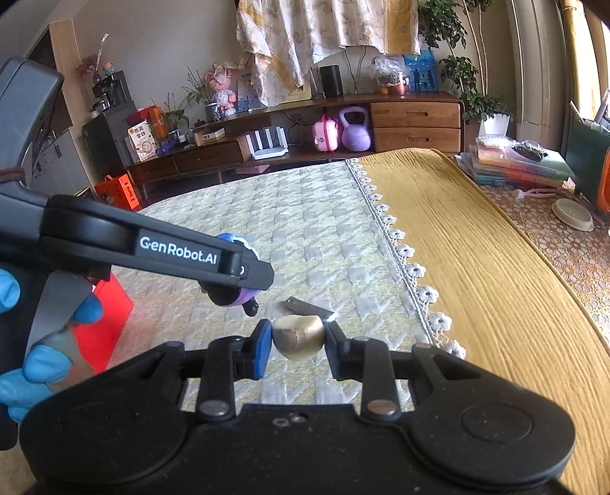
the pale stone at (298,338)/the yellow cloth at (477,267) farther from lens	yellow cloth
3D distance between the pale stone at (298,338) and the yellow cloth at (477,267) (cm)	23.3
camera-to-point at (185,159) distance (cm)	182.1
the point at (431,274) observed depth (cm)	26.7
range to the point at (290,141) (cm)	182.4
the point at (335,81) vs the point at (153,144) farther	point at (153,144)
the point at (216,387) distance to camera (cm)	6.4
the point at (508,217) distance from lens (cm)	30.4
